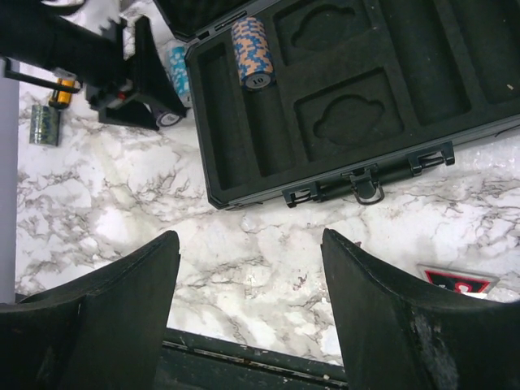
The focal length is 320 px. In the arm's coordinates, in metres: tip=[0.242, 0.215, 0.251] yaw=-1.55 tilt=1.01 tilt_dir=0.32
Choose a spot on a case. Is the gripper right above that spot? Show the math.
Case: pixel (387, 83)
Going straight down, the gripper lands at: (347, 226)
Offset right in the image ~ 0.052 m
Offset up in the image ~ 0.136 m
Image right, in the arm's axes = (cos(yaw), sin(yaw)) = (cos(-1.55), sin(-1.55)) = (0.021, -1.000)
Image up, in the arm's axes = (-sin(yaw), cos(yaw)) = (1.000, 0.021)
Move = offset right * image right + offset up * image up = 0.052 * (0.021, -1.000) + 0.136 * (1.000, 0.021) = (0.137, -0.049) m
New position = tip + move = (0.242, 0.215) + (0.137, -0.049) = (0.379, 0.166) m
Distance to move = sqrt(0.137**2 + (-0.049)**2) = 0.145 m
Lined up (within 0.02 m)? 0.145 >= 0.02, so no
